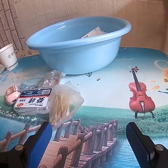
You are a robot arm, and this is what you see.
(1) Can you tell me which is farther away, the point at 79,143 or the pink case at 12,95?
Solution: The pink case at 12,95
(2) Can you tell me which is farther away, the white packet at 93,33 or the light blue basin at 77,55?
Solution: The white packet
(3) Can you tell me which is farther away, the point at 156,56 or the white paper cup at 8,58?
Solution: The white paper cup at 8,58
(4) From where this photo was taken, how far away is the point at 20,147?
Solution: 6.7 centimetres
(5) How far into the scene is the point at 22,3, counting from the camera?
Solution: 63.1 centimetres
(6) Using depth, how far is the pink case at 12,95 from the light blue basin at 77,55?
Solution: 15.7 centimetres
